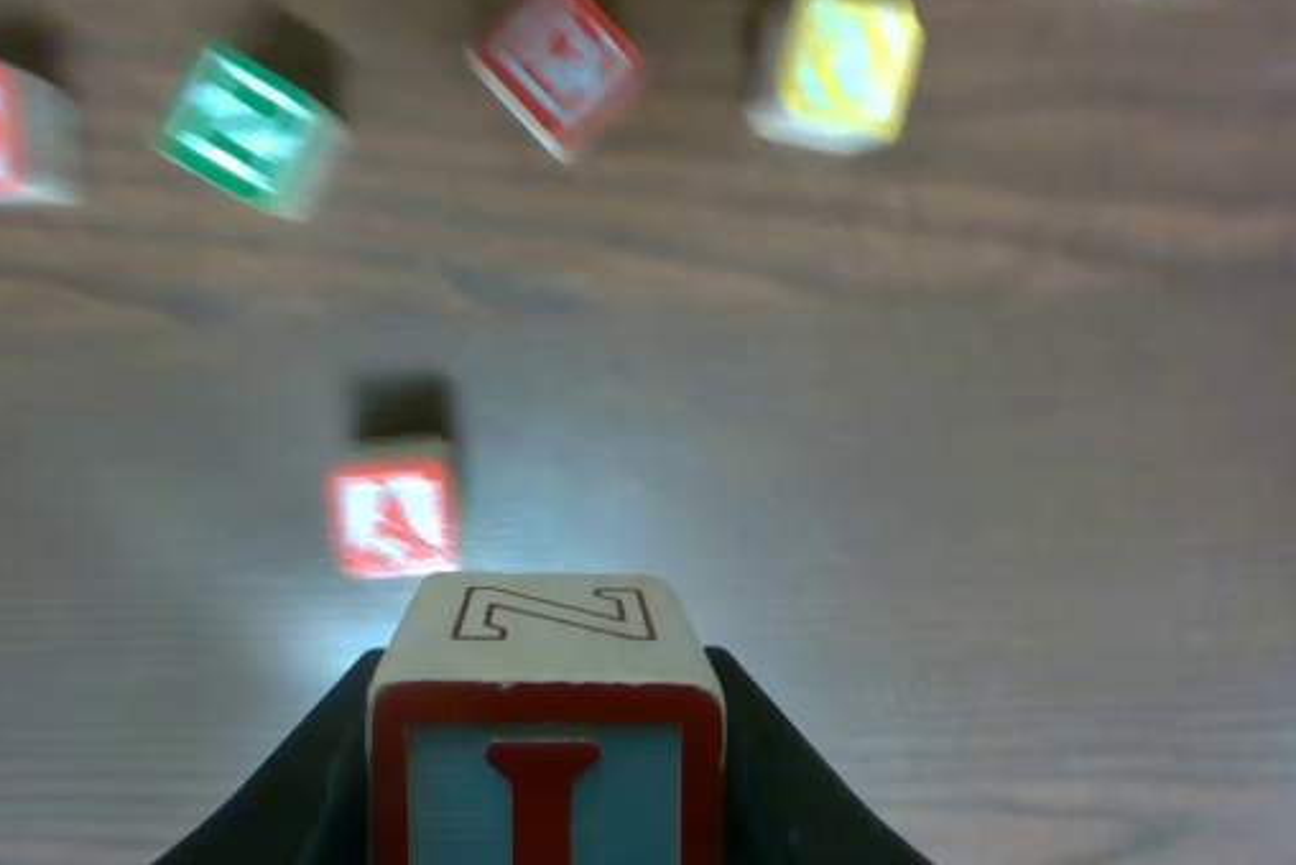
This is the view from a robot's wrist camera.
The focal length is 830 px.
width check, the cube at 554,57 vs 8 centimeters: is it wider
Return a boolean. false
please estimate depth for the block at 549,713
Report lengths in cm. It's 6.9 centimeters away.
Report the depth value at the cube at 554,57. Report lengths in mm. Depth: 197 millimeters.
